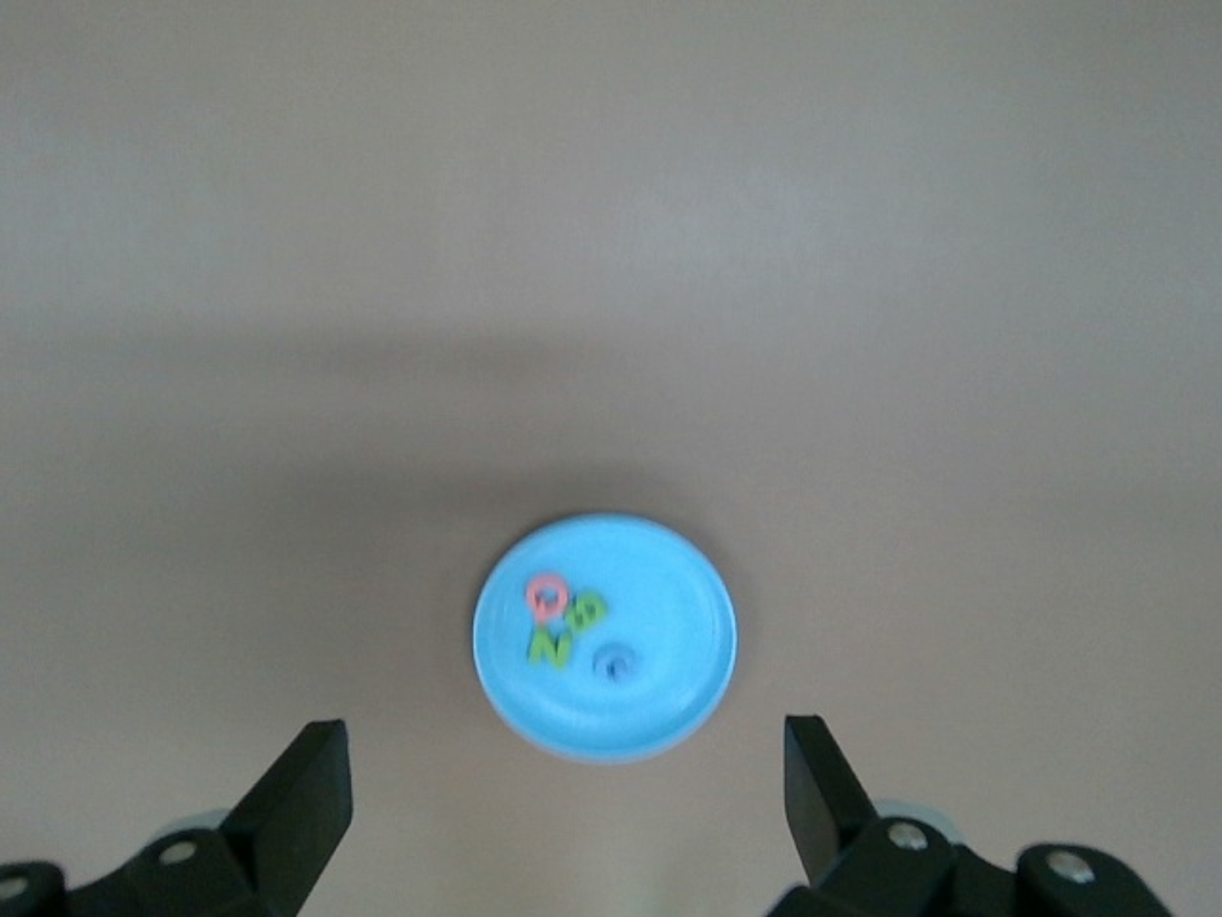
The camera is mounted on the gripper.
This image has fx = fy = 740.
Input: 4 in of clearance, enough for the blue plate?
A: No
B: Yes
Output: A: No
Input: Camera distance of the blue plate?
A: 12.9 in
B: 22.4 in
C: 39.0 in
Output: B: 22.4 in
